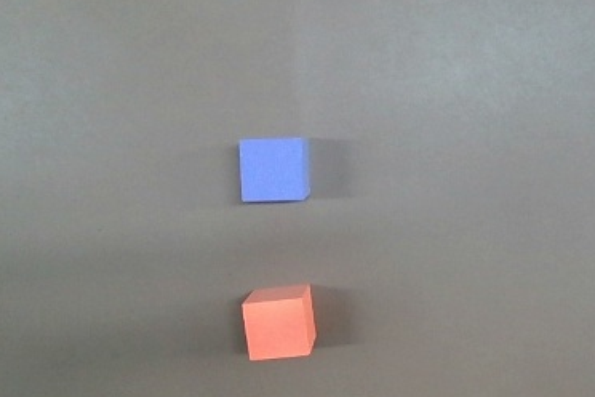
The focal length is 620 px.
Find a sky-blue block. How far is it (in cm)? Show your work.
Position in the image: (272, 162)
Opposite edges: (240, 169), (307, 169)
Apparent size = 307 − 240 = 67 px
Physical size ≈ 6.5 cm
Distance from the camera = focal length × physical size ÷ apparent size = 620 × 6.5 ÷ 67 = 60.1 cm
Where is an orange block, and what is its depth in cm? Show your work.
Position in the image: (279, 311)
Opposite edges: (245, 326), (314, 319)
Apparent size = √((314 − 245)² + (326 − 319)²) = 69 px
Physical size ≈ 6.9 cm
Distance from the camera = focal length × physical size ÷ apparent size = 620 × 6.9 ÷ 69 = 62.0 cm
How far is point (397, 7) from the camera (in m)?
0.63
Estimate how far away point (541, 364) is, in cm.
69.3
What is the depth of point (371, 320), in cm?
68.7
